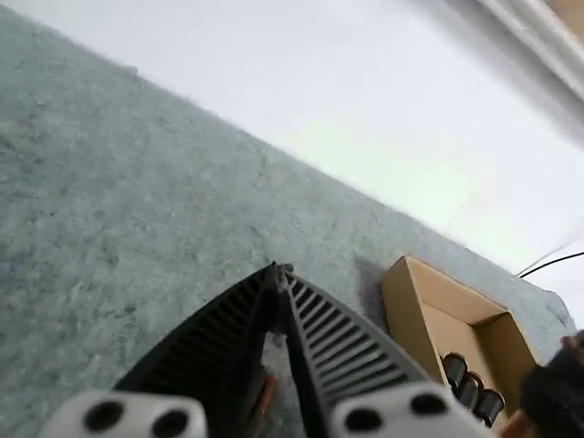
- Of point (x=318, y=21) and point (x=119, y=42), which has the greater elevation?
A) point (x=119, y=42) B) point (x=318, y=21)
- B
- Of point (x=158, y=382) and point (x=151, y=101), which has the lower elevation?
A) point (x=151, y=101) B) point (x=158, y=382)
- A
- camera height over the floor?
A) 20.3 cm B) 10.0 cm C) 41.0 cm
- A
